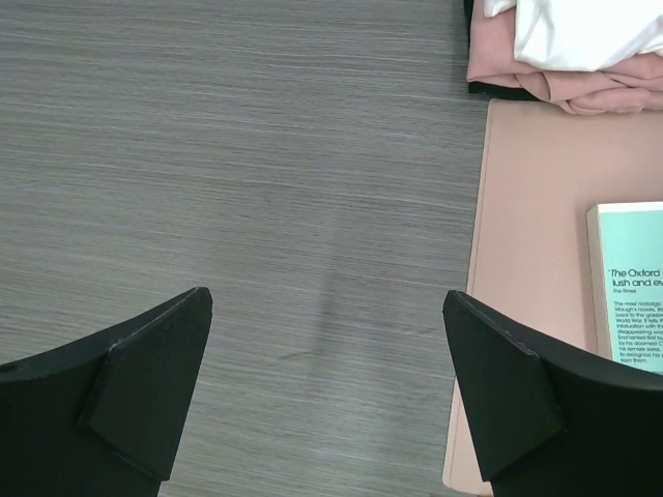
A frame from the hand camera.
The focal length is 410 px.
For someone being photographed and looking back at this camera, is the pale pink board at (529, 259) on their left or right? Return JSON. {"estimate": "left"}
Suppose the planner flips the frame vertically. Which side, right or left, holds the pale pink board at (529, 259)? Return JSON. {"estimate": "right"}
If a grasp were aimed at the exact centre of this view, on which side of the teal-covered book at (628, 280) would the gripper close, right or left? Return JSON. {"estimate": "left"}
